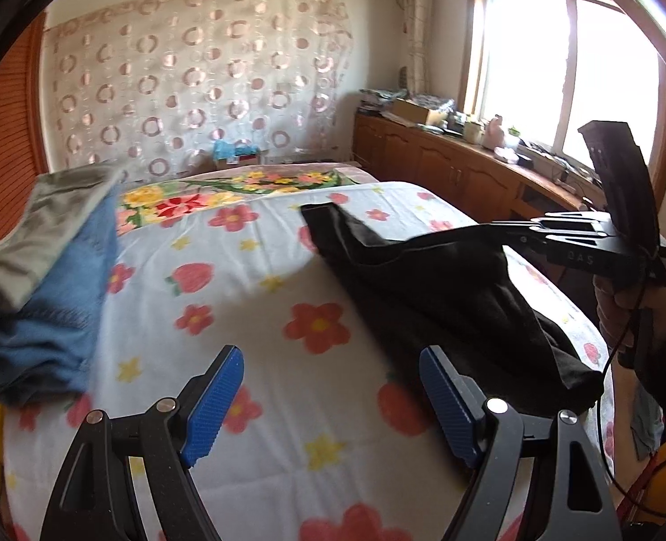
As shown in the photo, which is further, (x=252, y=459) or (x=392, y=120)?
(x=392, y=120)

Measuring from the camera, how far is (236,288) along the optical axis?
25.6 cm

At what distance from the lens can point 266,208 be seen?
0.386m

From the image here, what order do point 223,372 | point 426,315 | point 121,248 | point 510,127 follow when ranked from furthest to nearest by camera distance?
1. point 510,127
2. point 121,248
3. point 426,315
4. point 223,372

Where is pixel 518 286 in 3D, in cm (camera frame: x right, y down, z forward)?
(23.9, 1.8, 29.9)

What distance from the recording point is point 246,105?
1.702 m

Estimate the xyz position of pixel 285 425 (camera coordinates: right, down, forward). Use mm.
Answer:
(-31, 101, 159)

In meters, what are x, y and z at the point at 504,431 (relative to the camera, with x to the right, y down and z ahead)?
(0.046, 0.042, 0.054)

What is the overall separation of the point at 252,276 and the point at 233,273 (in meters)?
0.021

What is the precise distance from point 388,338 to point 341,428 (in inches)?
3.48

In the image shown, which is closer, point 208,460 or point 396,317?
point 208,460

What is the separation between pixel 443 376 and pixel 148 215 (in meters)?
1.130

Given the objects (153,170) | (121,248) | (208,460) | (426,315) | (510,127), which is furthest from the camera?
(153,170)

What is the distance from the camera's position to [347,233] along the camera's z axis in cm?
27.8

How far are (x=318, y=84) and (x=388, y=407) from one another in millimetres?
2249

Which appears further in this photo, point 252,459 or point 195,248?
point 195,248

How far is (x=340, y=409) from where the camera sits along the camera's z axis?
17.2 cm

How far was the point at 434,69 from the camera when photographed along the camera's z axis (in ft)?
5.452

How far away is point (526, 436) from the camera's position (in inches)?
2.12

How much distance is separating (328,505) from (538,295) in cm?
33.8

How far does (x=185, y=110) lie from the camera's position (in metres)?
1.504

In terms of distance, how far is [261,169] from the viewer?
1.387 m

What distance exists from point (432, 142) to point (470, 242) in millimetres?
1604
